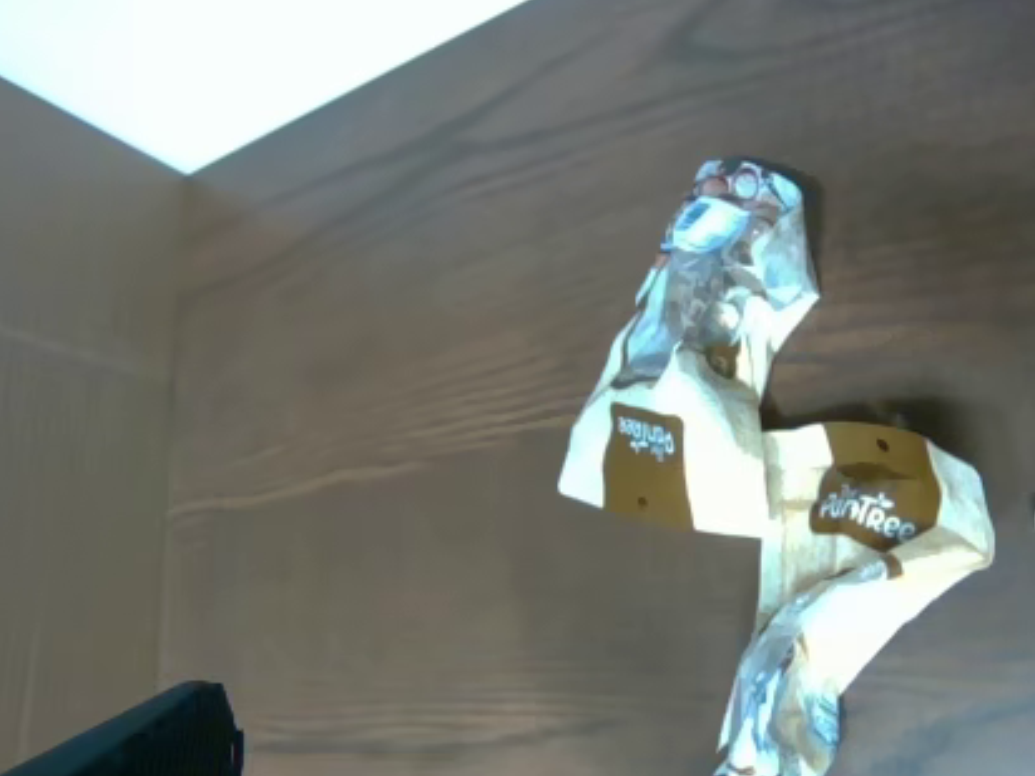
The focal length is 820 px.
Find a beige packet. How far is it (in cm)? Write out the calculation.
Location: (661, 458)
Edge pixels: (658, 520), (747, 161)
Apparent size = √((747 − 658)² + (520 − 161)²) = 370 px
Actual size ≈ 22.0 cm
Distance = focal length × actual size ÷ apparent size = 820 × 22.0 ÷ 370 = 48.8 cm
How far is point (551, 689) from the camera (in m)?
0.501
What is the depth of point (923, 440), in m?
0.371
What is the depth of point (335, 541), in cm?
61.1
